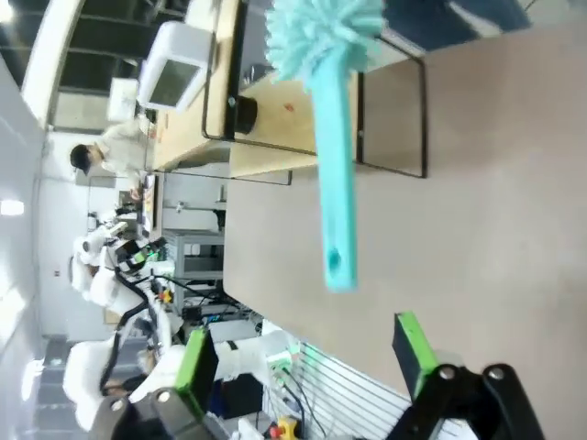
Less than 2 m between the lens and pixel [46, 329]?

no

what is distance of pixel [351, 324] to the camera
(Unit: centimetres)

63.8

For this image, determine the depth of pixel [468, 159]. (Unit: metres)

0.438

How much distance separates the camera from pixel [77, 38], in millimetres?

4523

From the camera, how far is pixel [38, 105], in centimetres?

439.2

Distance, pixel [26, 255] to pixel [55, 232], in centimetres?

96.4

